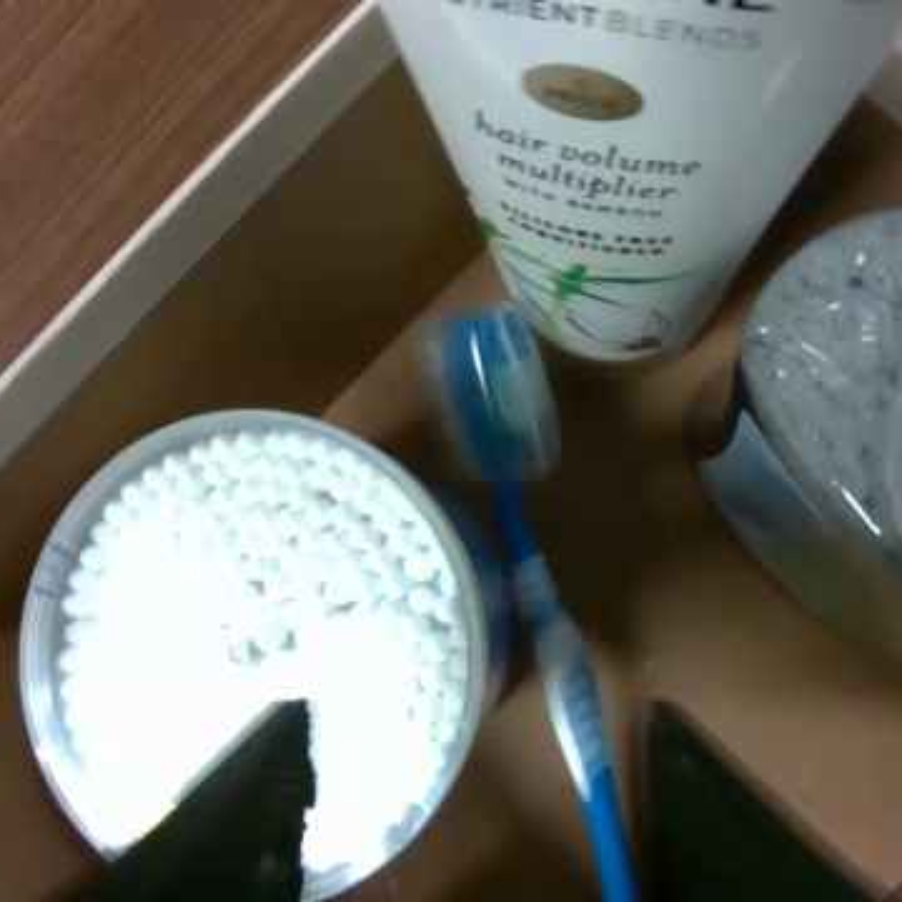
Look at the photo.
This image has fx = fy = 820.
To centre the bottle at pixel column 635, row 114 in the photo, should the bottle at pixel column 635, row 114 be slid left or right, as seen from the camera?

Left.

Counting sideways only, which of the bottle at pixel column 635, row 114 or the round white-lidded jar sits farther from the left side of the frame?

The bottle.

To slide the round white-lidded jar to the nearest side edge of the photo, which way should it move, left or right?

Left.

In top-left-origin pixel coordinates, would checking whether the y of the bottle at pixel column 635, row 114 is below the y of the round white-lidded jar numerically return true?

Yes.

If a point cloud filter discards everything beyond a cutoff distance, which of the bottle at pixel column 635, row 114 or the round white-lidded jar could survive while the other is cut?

The bottle.

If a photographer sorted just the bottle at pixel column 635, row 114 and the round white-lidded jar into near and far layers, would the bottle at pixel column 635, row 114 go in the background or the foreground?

The foreground.

